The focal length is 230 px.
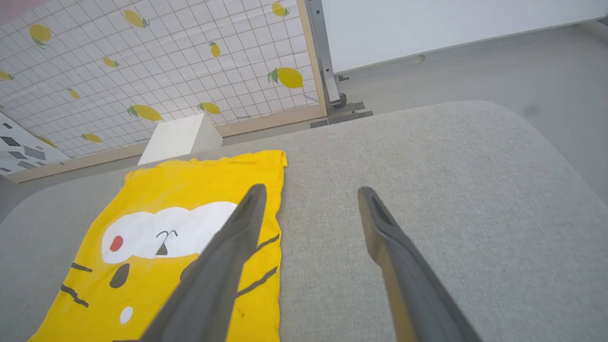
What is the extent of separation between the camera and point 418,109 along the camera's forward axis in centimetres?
41.1

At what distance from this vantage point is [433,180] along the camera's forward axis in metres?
0.30

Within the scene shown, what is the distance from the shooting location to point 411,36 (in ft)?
2.99

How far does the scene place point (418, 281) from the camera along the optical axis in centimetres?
6.4

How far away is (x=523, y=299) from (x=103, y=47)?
3.657 ft

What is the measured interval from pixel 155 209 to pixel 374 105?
0.86m

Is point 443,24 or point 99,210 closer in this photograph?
point 99,210

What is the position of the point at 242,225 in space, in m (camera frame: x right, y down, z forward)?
(-0.023, 0.021, 0.086)

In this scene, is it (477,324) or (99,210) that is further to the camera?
(99,210)

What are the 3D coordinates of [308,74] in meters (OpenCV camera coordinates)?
(0.011, -0.339, 0.830)

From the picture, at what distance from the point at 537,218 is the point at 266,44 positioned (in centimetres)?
77.0

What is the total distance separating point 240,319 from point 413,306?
244 millimetres

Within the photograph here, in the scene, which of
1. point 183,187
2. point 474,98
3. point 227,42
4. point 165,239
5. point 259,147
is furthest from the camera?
point 474,98

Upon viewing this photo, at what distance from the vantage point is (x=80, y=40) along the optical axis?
69.2 centimetres

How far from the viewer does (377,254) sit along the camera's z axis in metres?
0.09

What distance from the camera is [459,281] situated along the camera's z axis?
0.23m

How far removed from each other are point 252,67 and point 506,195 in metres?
0.77

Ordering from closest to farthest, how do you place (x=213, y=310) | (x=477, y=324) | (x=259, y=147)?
(x=213, y=310), (x=477, y=324), (x=259, y=147)

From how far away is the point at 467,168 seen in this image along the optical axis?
307 mm

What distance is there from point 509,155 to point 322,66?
78.1 cm

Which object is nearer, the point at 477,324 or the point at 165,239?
the point at 477,324

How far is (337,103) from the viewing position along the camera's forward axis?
0.94 m

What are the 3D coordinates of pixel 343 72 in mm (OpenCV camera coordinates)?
(171, -428, 1032)
